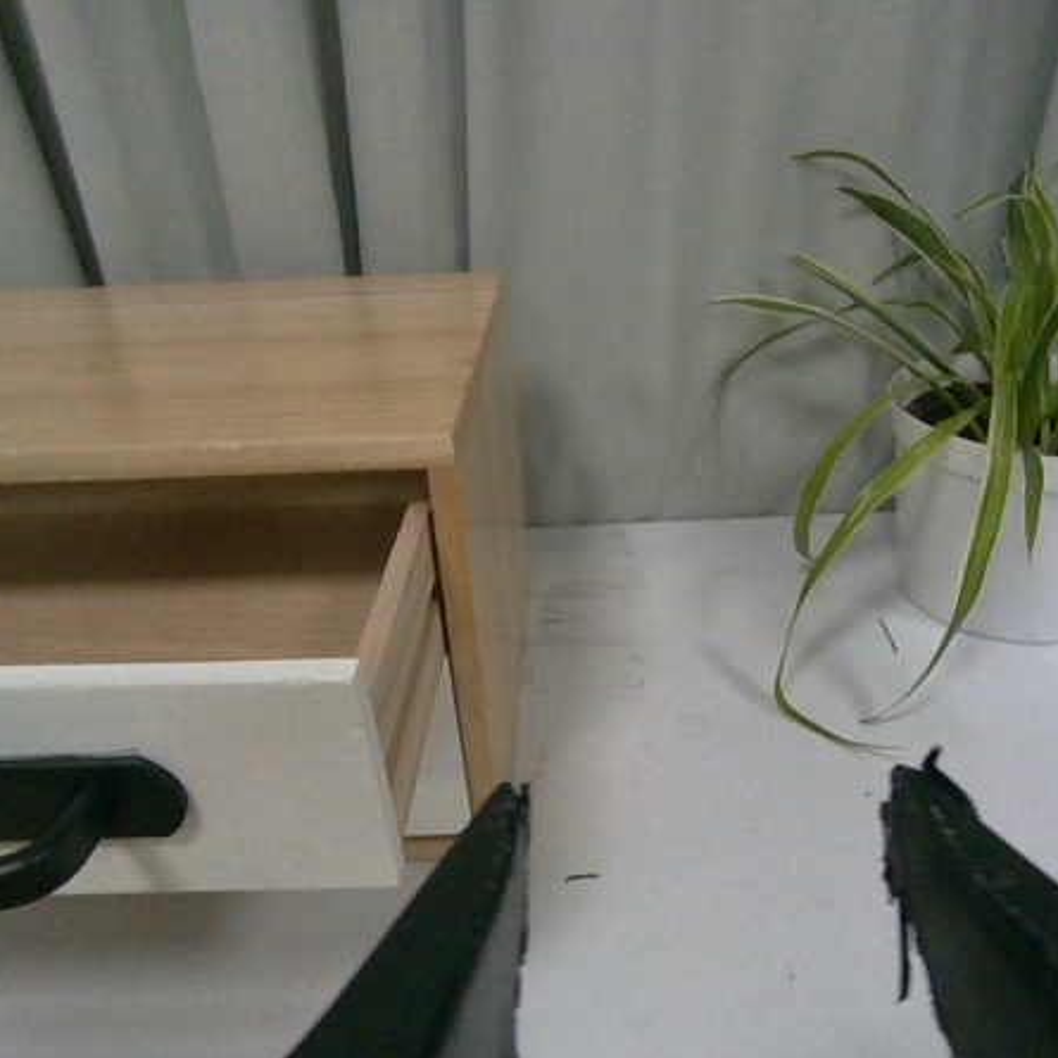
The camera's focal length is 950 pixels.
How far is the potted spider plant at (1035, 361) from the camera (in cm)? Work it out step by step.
True size ≈ 28.7 cm
Opposite edges: (1030, 166), (1043, 641)
Apparent size = √((1043 − 1030)² + (641 − 166)²) = 475 px
Distance = focal length × true size / apparent size = 950 × 28.7 / 475 = 57.4 cm
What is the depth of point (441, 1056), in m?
0.07
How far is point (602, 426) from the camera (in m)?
0.67
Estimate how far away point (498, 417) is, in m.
0.48
